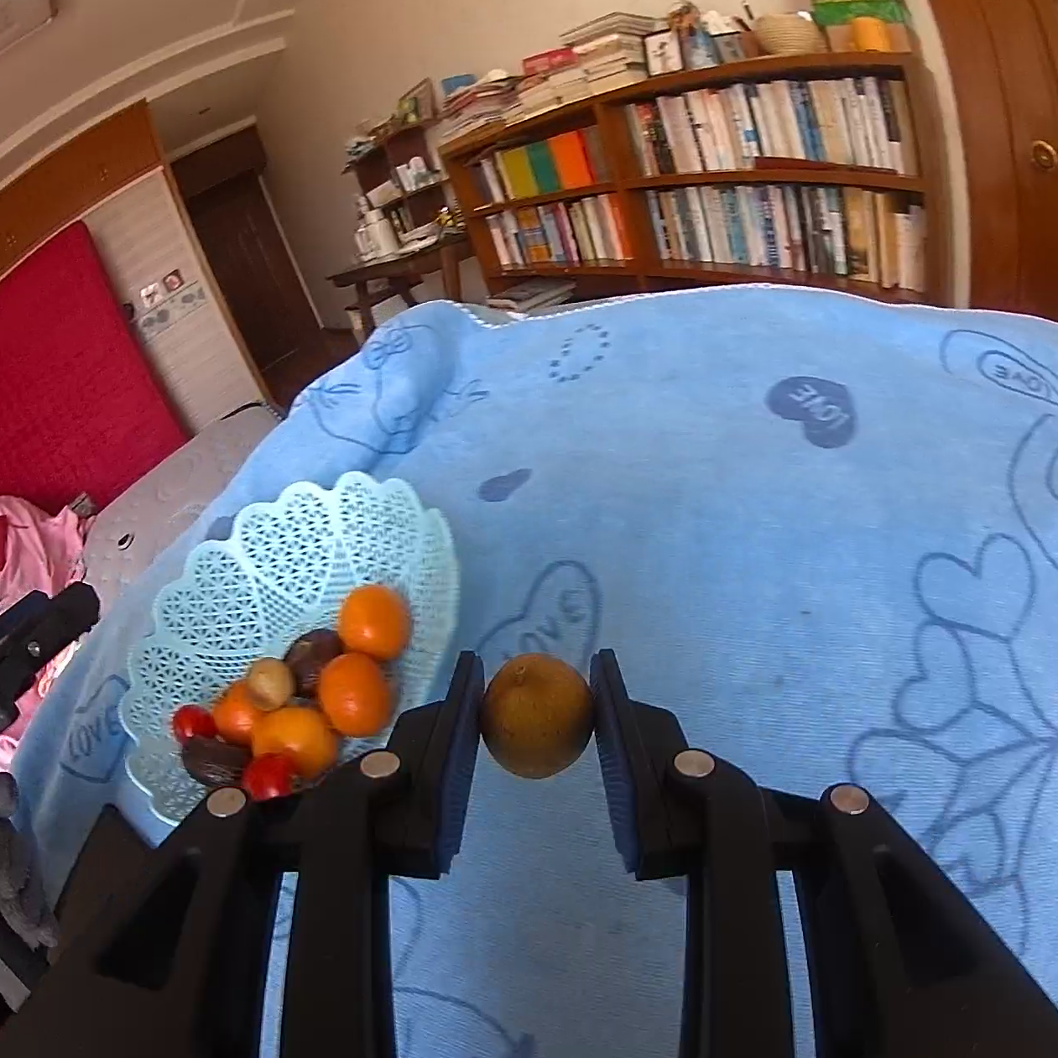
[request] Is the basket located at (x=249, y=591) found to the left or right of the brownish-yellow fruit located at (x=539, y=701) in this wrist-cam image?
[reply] left
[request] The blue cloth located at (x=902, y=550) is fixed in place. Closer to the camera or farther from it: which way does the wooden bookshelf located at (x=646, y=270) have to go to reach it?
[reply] closer
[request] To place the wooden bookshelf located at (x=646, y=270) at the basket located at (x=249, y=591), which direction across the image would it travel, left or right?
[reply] left
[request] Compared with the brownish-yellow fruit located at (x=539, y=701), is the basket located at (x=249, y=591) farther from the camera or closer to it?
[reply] farther
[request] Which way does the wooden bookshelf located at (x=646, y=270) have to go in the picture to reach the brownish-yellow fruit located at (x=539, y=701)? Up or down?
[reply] down
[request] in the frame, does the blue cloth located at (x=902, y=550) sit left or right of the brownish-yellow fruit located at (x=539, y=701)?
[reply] right
